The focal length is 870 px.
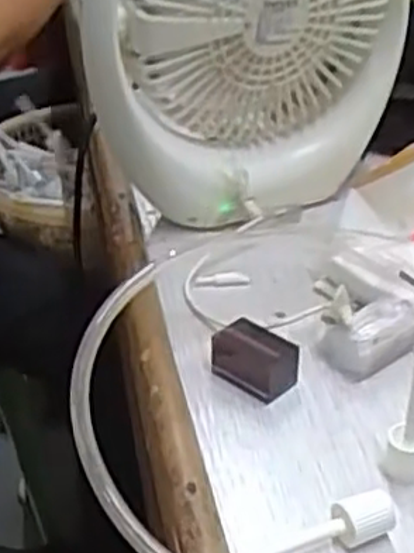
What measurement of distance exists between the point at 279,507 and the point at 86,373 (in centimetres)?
10.3

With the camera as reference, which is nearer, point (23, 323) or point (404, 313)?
point (404, 313)

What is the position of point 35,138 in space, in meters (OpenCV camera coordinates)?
(-0.211, -0.169, 1.095)

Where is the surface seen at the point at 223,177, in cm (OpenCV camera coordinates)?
(1.0, -6.2, 54.9)

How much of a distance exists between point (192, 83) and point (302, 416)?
22.1cm

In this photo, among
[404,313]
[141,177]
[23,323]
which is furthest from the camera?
[23,323]

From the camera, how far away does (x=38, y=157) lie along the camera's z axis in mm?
1018

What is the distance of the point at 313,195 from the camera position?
1.911 ft

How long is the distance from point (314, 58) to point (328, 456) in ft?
0.861

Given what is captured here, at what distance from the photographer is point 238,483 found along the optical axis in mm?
380

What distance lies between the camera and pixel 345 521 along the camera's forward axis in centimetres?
34.1

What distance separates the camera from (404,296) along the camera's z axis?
44.9 cm

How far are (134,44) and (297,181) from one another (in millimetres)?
137

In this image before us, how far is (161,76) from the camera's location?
1.739 feet

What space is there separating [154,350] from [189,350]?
2.2 centimetres

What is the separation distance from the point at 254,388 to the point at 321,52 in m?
0.231

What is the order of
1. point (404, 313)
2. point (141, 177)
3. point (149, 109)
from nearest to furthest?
point (404, 313) < point (149, 109) < point (141, 177)

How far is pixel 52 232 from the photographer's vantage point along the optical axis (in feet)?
3.085

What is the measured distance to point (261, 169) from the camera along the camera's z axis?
0.564 meters

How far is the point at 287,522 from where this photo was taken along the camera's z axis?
1.144ft

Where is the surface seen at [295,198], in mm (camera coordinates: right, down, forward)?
(58, -51, 576)

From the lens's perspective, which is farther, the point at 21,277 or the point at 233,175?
the point at 21,277

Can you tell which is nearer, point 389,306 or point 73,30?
point 389,306
